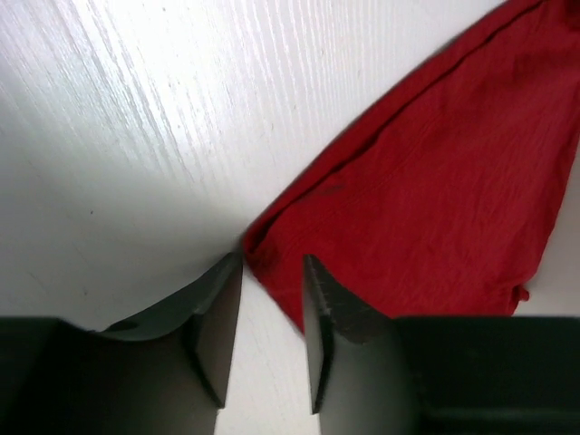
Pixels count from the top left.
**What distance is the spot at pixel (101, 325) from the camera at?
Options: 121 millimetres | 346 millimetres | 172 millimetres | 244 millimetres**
121 millimetres

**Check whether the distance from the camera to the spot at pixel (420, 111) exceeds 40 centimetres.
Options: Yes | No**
No

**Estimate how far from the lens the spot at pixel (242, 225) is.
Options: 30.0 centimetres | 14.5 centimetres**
14.5 centimetres

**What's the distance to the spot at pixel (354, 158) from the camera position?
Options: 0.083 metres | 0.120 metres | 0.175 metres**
0.175 metres

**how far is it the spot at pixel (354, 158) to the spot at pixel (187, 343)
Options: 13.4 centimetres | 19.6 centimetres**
13.4 centimetres

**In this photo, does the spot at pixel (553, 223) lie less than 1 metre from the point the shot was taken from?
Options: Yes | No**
Yes

